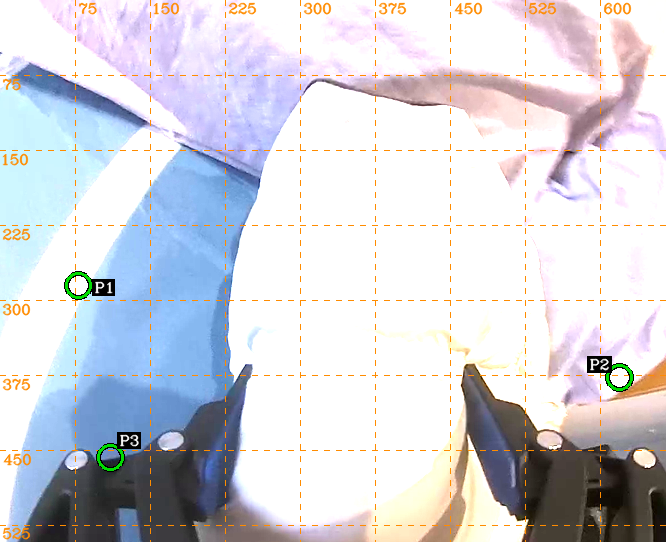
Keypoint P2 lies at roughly 44 cm from the camera.
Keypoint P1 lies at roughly 15 cm from the camera.
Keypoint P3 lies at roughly 13 cm from the camera.
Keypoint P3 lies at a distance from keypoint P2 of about 69 cm.
